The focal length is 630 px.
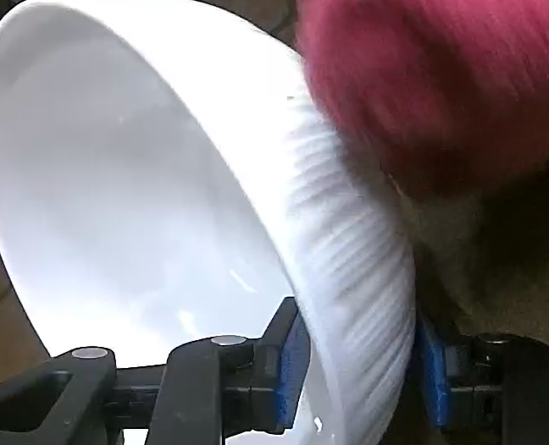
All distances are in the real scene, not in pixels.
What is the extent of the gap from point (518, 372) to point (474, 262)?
0.260ft

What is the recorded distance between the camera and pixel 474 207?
17.2 centimetres

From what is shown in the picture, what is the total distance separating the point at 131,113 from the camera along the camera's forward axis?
18.0 cm

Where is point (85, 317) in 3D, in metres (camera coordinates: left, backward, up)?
(0.057, -0.181, -0.029)

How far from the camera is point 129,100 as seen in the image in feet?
0.583

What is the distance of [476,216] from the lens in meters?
0.171

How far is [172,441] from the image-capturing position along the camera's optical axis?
7.6cm

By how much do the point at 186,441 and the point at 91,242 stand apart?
0.377 feet

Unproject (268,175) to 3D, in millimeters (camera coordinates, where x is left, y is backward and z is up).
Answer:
(1, -92, 7)

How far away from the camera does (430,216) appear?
7.02 inches

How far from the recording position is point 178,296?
182mm

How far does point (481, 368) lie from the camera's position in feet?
0.329

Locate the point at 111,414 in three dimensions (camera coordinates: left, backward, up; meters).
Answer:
(0.025, -0.091, -0.029)

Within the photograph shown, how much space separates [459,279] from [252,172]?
0.096 metres

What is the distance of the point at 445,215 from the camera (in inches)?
6.92
